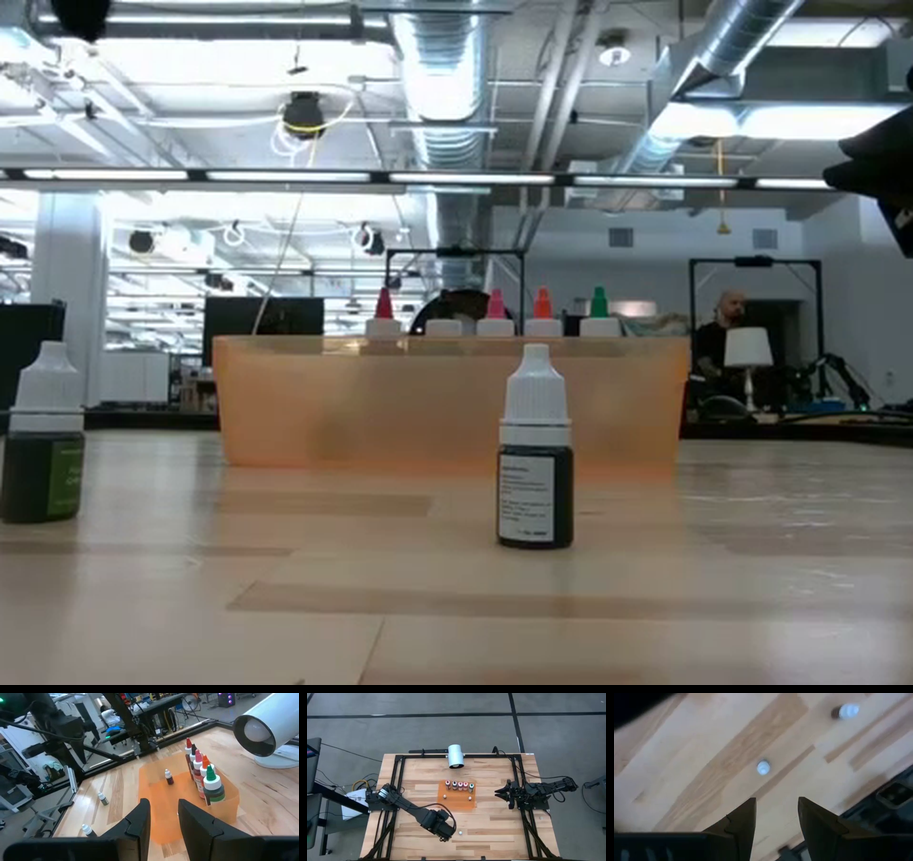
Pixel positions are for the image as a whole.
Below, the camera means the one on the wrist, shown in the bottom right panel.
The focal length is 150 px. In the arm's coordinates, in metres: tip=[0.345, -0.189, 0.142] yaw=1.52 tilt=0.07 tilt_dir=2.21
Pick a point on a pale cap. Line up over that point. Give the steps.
Pale cap: pixel (762, 766)
Where the gripper would land: (766, 764)
Offset right in the picture ≈ -0.006 m
Offset up in the picture ≈ -0.002 m
Picture right, in the arm's axes = (cos(yaw), sin(yaw)) = (cos(1.52), sin(1.52)) = (0.051, 0.999)
Picture up, in the arm's axes = (-sin(yaw), cos(yaw)) = (-0.999, 0.051)
Move = offset right × picture right + offset up × picture up = -0.006 × (0.051, 0.999) + (-0.002) × (-0.999, 0.051) = (0.002, -0.006) m
Target = tip + move = (0.345, -0.189) + (0.002, -0.006) = (0.347, -0.195) m
Distance to move = √(0.002² + (-0.006)²) = 0.006 m
Lined up before moving (within 0.02 m)? 0.006 < 0.02, so yes
